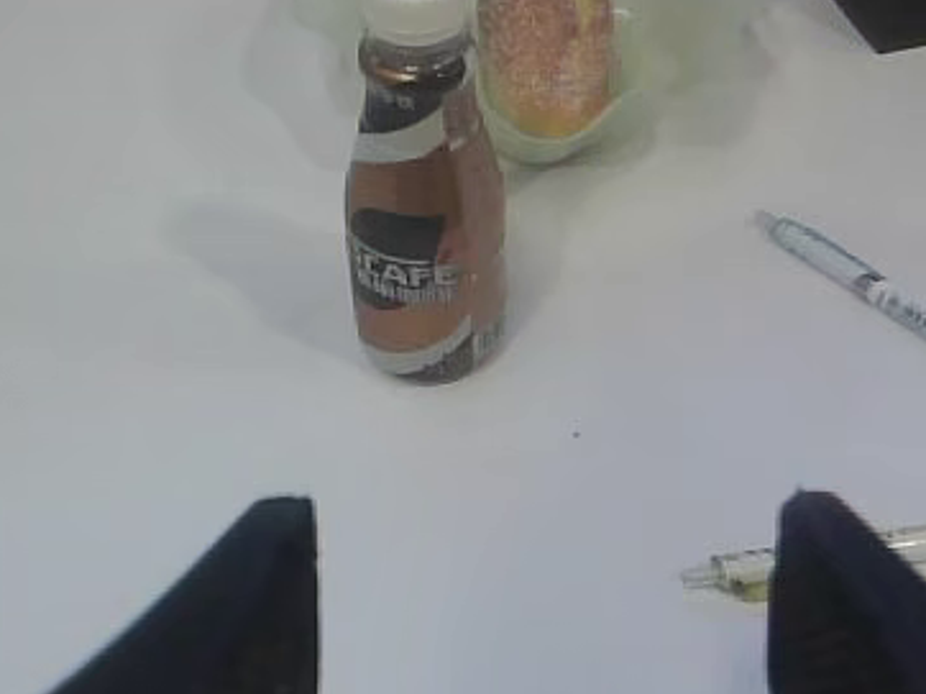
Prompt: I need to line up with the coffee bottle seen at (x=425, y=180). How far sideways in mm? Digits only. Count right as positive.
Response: -36

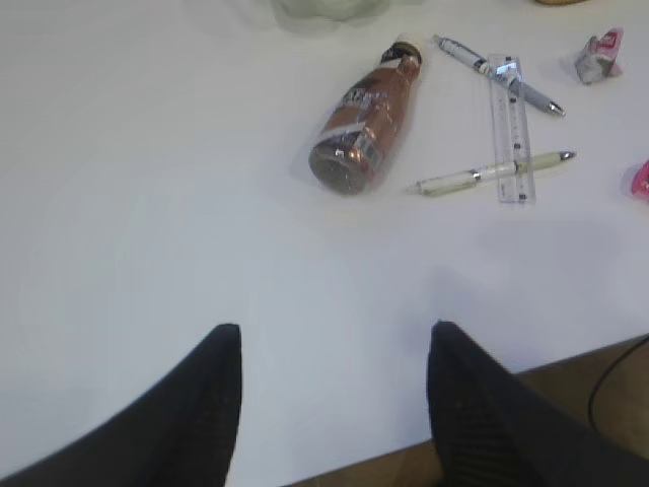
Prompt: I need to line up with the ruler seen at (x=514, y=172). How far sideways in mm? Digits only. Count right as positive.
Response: 158

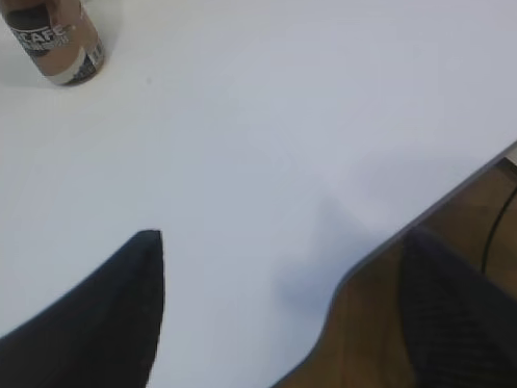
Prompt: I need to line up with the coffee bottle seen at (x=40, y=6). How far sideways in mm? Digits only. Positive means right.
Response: -176

